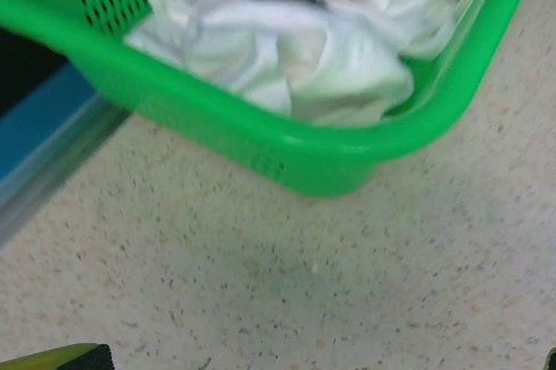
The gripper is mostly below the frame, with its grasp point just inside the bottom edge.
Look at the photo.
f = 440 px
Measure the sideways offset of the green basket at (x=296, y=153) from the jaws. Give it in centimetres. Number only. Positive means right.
-1.2
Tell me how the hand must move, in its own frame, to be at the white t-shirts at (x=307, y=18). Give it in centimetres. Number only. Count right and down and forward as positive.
(-0.9, -5.8, 16.3)
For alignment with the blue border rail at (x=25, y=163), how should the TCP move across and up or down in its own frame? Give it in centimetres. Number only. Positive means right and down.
(-18.4, 2.4)
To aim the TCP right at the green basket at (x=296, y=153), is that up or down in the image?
up
